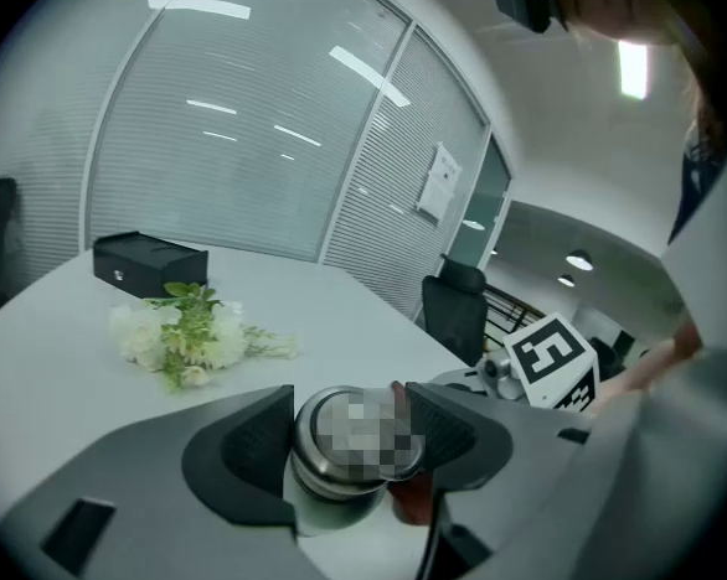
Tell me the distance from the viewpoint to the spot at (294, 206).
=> 765 mm
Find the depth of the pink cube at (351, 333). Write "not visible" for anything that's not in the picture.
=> not visible
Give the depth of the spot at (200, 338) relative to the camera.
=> 164 mm
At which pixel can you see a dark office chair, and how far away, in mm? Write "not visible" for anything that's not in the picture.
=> (459, 310), 888 mm
